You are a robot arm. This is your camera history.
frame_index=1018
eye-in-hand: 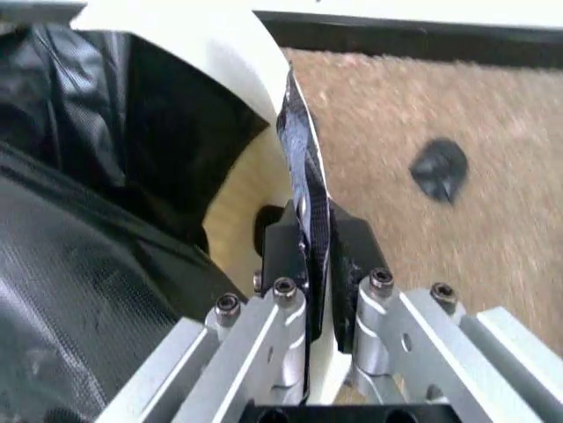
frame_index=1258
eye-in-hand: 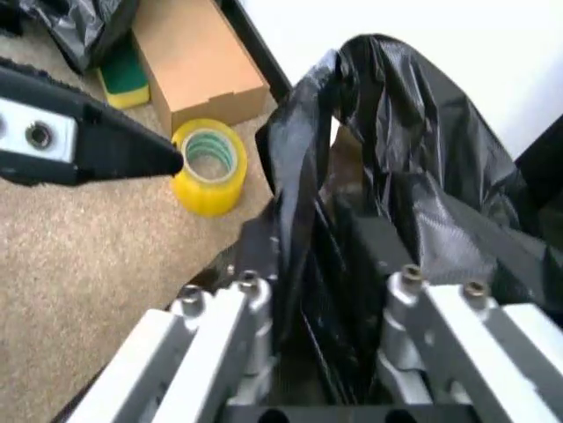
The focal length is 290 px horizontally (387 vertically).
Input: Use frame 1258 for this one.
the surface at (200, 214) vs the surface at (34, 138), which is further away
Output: The surface at (200, 214)
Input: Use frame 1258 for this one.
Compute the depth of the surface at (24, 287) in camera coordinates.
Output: ~32.4 centimetres
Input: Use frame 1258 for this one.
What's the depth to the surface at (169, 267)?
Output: ~39.9 centimetres
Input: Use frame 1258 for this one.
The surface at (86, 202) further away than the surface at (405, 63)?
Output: Yes
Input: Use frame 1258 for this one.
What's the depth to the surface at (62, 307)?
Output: ~33.0 centimetres
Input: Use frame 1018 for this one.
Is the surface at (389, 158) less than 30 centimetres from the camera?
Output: No
